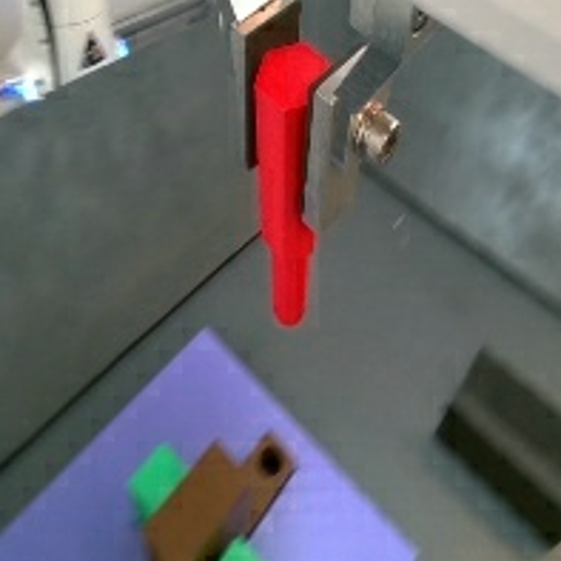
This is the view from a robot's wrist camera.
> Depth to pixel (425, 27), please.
96 millimetres
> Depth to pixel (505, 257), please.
593 millimetres
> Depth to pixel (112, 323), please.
455 millimetres
